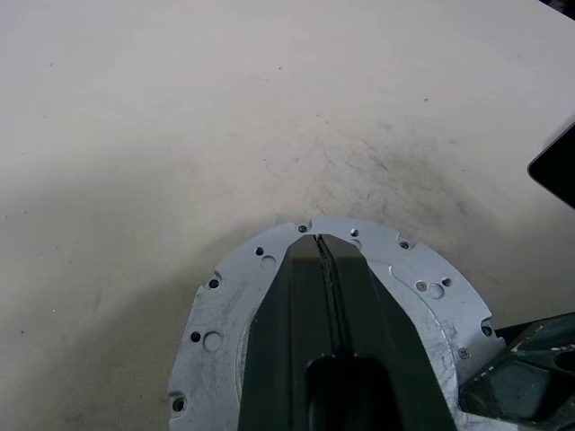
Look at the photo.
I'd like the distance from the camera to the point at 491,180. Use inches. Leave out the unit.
8.1
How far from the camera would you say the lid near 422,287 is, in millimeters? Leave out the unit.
115
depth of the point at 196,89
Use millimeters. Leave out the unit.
183
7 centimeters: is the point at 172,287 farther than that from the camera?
Yes
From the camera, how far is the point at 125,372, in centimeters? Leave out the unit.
11.0
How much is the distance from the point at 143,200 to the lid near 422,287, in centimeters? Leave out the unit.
10.9
